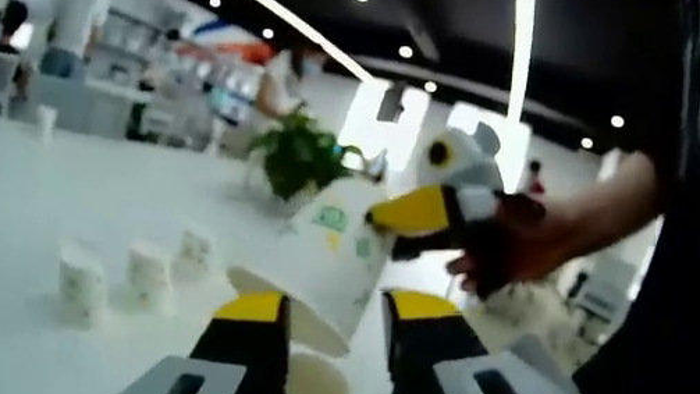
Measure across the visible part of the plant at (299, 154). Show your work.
Real size ~ 23.4 cm
Opposite edges: (266, 174), (334, 135)
Apparent size = sqrt((334 - 266)**2 + (174 - 135)**2) = 78 px
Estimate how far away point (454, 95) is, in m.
5.17
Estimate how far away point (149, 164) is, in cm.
81.5
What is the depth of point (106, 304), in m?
0.26
